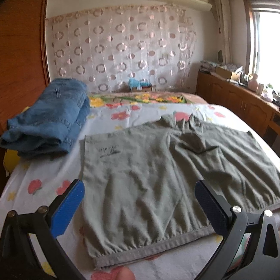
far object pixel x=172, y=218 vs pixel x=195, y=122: pixel x=195, y=122
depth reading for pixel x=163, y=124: 32.1 cm
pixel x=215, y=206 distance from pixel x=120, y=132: 25.9 cm
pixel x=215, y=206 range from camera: 6.8 cm
